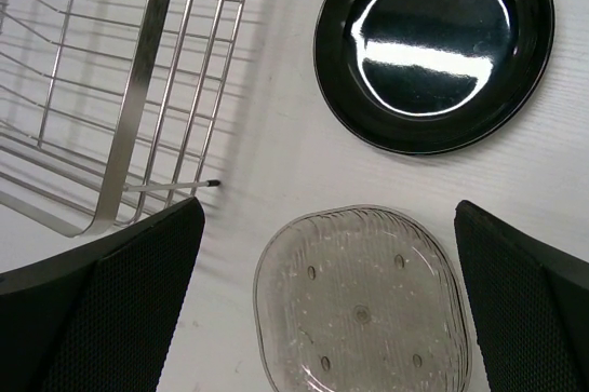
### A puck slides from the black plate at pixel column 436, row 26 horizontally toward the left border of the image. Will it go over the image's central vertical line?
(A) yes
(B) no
A

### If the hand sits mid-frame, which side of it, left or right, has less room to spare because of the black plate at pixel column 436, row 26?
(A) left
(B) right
B

